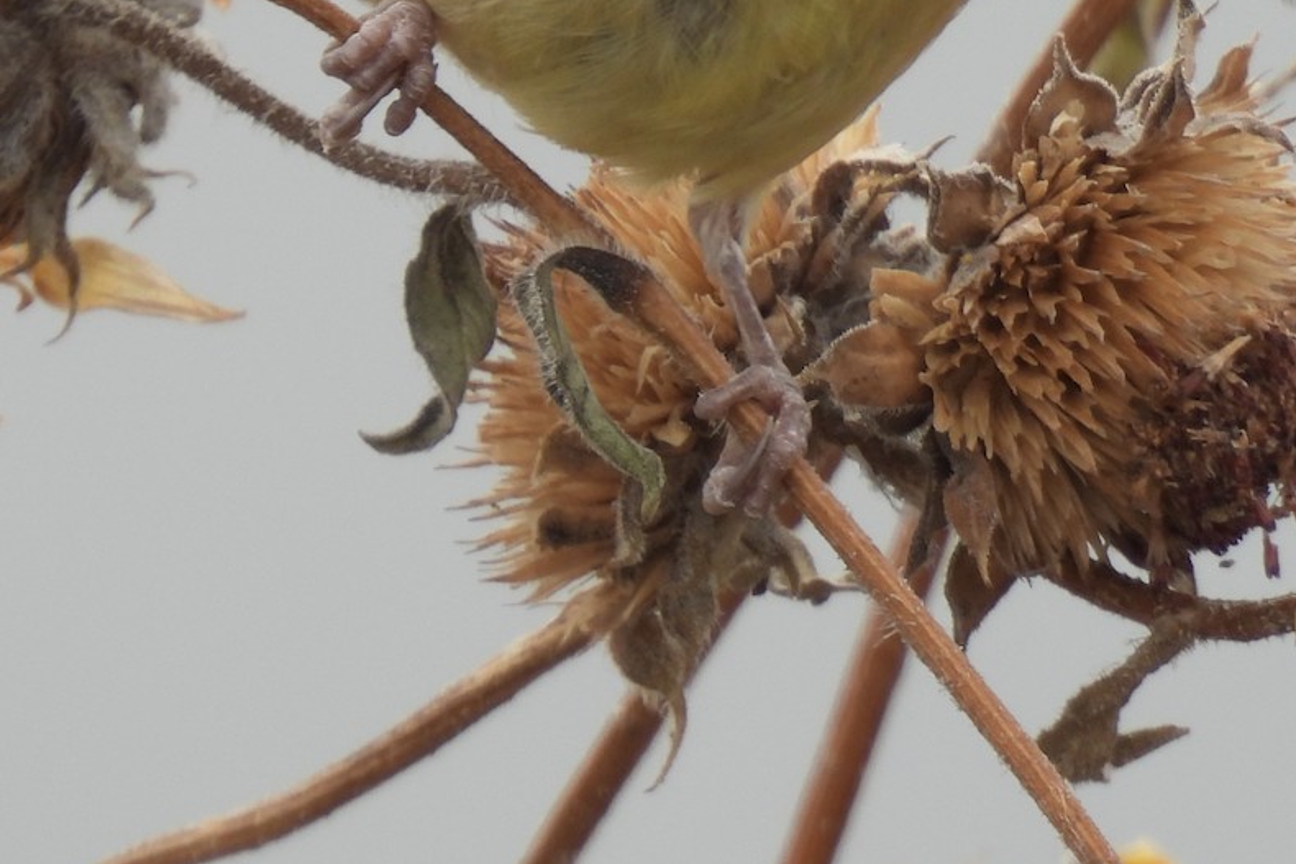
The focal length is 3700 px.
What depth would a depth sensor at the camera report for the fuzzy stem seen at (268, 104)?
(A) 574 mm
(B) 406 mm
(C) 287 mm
C
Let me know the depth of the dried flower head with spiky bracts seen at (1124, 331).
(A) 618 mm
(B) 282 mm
B
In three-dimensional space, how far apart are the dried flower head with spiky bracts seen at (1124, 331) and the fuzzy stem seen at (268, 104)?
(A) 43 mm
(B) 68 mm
B
